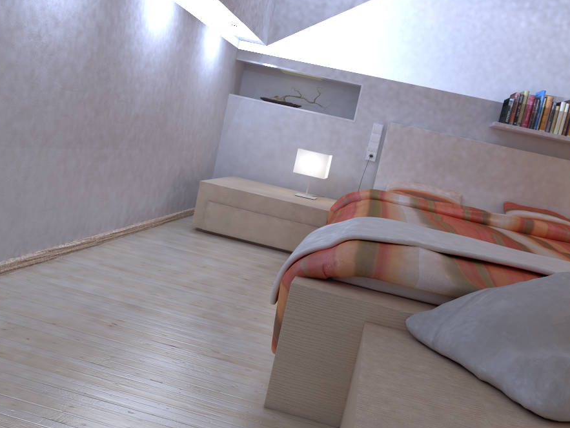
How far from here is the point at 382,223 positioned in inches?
77.8

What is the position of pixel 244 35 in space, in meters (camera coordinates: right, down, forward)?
(-0.29, -1.31, 4.19)

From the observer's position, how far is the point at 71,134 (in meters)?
2.44

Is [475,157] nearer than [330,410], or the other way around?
[330,410]

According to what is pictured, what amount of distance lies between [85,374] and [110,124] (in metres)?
1.51

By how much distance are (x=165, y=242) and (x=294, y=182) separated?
1.56 metres

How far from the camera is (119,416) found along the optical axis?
138 cm

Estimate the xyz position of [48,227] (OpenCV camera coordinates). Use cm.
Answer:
(-100, 6, 244)

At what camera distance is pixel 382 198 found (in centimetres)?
335

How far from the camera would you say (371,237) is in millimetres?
1667

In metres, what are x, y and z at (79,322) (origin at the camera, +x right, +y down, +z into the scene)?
(-0.67, 0.35, 1.88)

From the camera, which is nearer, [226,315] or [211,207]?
[226,315]

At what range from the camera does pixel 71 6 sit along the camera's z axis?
87.9 inches

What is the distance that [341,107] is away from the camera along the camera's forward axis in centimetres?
474

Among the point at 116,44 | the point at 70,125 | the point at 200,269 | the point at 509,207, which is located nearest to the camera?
the point at 70,125

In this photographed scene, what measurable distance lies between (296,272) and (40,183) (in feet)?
4.13

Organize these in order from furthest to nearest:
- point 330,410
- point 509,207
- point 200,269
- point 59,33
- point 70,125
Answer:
point 509,207 > point 200,269 > point 70,125 > point 59,33 > point 330,410

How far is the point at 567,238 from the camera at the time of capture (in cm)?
319

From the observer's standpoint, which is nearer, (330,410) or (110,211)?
(330,410)

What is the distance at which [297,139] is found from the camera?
178 inches

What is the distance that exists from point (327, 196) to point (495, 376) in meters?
3.37

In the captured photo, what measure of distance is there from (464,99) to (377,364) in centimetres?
348

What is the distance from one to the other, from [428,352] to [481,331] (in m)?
0.14
